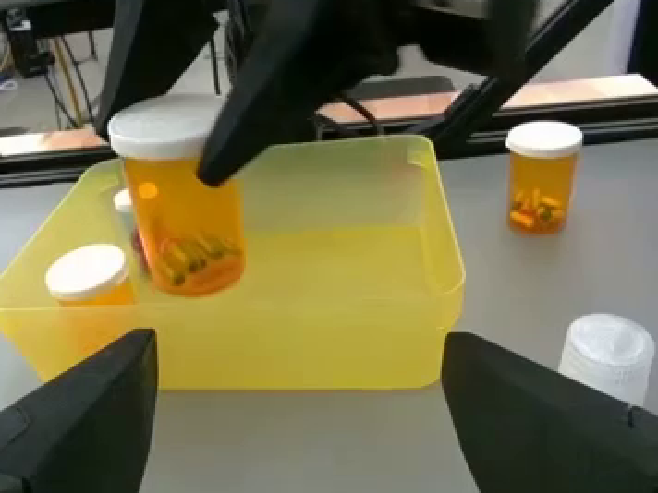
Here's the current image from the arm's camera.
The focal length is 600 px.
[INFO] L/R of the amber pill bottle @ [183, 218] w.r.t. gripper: left
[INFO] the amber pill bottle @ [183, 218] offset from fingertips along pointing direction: 9.8cm
